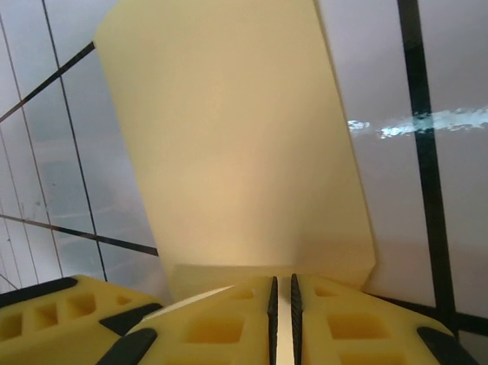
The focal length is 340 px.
In a straight line, how far is the paper at column 234, row 128 from the fingertips?

5.0 centimeters

